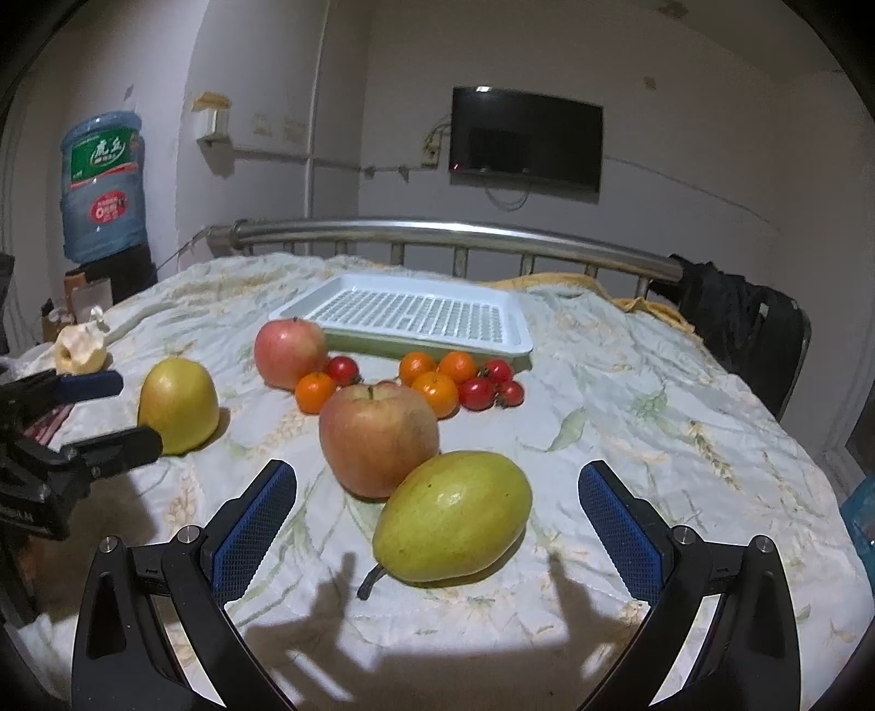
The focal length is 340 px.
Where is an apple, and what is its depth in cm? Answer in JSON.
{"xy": [378, 433], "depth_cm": 17.9}
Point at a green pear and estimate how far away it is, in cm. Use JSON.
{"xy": [460, 510], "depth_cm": 13.5}
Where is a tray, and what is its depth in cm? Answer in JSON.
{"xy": [387, 309], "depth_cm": 49.9}
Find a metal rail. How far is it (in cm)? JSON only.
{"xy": [596, 255], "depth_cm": 62.9}
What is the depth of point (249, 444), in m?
0.23
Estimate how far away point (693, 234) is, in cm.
136.4
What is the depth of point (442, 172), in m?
1.53
